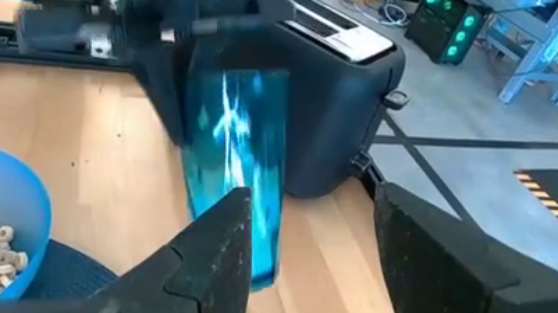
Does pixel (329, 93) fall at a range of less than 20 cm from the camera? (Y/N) N.
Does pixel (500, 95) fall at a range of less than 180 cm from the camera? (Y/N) N.
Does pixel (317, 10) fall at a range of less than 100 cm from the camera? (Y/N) Y.
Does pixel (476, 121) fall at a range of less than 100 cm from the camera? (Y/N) N.
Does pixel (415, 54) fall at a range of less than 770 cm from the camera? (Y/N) Y.
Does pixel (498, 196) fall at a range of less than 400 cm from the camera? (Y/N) Y.
